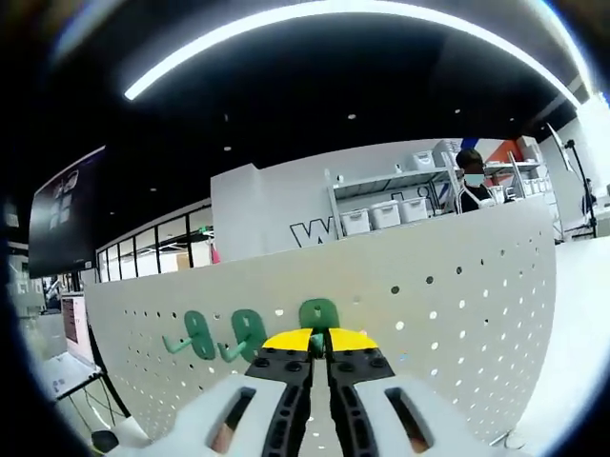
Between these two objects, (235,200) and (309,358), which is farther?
(235,200)

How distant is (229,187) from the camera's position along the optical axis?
265.8 centimetres

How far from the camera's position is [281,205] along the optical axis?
8.782ft

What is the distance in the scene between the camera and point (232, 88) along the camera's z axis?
5.130 feet

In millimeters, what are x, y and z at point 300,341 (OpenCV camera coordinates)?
(-8, 53, 89)

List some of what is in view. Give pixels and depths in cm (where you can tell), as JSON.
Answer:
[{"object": "green hook assembly", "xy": [318, 314], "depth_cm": 12.3}, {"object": "plate", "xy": [457, 305], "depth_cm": 11.4}, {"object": "person", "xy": [469, 179]}]

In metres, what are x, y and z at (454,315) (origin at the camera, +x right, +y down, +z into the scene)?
(0.100, 0.060, 0.113)

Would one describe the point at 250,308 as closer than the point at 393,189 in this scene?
Yes

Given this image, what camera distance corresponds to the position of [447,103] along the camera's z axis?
197.1 cm

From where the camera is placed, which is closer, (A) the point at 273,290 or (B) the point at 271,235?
(A) the point at 273,290

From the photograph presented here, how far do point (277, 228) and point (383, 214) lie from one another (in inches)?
53.94

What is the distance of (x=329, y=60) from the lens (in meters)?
1.467

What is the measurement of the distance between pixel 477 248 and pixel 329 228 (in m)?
2.471

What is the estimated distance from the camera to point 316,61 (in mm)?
1464

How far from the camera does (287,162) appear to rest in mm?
2768

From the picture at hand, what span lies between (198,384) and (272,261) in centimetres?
15.0

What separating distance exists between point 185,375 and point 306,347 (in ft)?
0.515

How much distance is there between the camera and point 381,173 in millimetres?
2584
